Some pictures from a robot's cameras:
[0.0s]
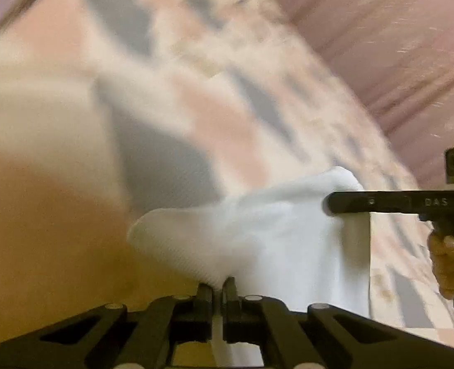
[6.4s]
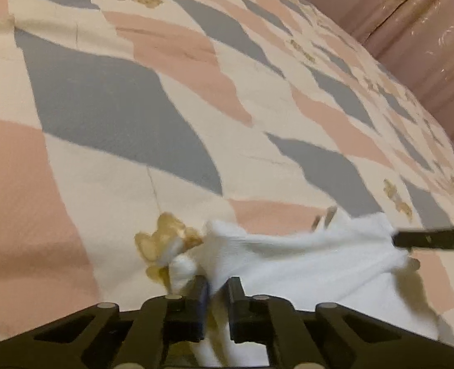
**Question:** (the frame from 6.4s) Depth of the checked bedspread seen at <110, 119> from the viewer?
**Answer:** The depth is 20.2 centimetres.

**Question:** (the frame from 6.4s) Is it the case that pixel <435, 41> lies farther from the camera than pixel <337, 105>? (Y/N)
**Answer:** Y

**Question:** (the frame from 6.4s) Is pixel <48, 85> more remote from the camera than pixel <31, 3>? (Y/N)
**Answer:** N

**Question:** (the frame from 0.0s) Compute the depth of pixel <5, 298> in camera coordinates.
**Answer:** Estimated at 12.8 centimetres.

